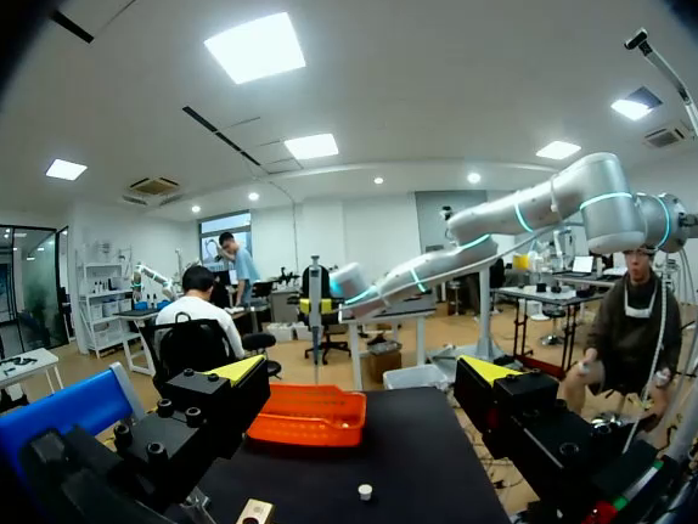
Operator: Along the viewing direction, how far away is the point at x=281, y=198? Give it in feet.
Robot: About 16.6 feet.
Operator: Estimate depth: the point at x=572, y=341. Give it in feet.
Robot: About 5.0 feet from the camera.
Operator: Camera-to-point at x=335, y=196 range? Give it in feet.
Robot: 17.2 feet from the camera.
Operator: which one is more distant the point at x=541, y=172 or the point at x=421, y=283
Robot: The point at x=541, y=172 is the farther one.
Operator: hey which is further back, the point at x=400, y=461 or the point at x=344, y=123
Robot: The point at x=344, y=123.
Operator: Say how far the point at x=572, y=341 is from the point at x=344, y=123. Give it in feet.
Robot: ~10.3 feet
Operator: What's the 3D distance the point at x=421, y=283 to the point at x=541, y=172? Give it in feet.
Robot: Close to 16.1 feet.
